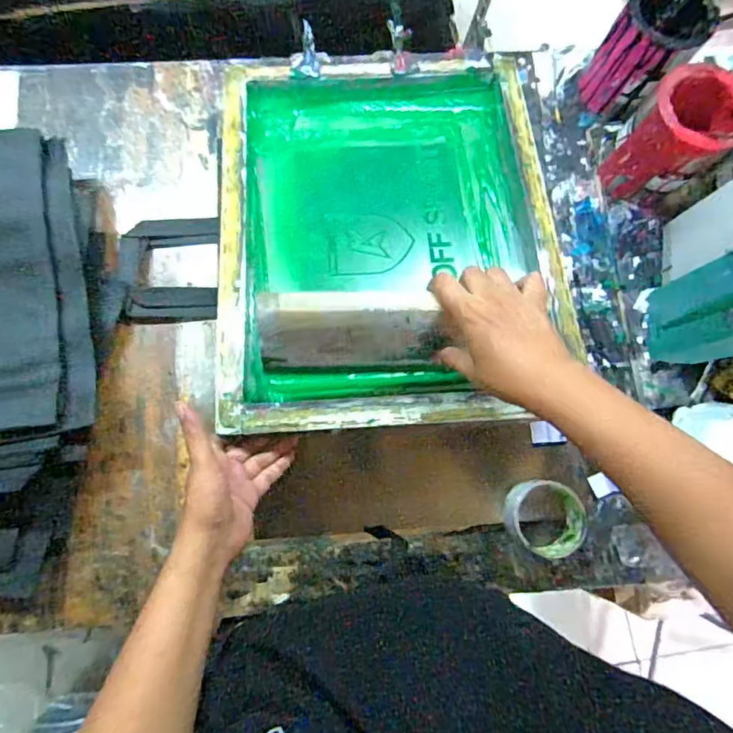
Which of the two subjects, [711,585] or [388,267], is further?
[388,267]

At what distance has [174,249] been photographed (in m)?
0.679

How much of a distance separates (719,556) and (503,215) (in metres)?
0.446

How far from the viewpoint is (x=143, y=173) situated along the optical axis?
2.269 feet

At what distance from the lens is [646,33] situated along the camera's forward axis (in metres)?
0.616

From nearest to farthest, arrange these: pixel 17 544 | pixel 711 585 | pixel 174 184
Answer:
pixel 711 585 → pixel 17 544 → pixel 174 184

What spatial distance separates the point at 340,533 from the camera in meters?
0.634

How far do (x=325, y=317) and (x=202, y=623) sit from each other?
280 millimetres

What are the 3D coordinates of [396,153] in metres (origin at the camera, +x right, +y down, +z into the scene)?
(0.040, -0.290, 0.670)

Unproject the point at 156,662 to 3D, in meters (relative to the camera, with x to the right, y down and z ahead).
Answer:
(-0.162, 0.226, 0.408)

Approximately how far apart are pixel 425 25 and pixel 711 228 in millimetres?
448

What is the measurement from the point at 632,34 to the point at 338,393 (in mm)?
585

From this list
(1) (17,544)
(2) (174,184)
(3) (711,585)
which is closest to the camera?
(3) (711,585)

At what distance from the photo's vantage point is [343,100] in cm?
68.1

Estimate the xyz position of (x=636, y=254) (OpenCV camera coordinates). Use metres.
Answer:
(0.358, -0.152, 0.677)

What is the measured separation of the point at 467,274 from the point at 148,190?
0.478 meters

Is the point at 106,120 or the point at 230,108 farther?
the point at 106,120

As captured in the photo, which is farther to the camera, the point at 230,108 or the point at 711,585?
the point at 230,108

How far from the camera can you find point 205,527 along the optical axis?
455mm

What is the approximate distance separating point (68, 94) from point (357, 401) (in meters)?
0.627

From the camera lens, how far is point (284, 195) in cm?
65.4

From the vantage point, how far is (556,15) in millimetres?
2057

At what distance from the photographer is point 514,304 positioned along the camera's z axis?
1.453ft
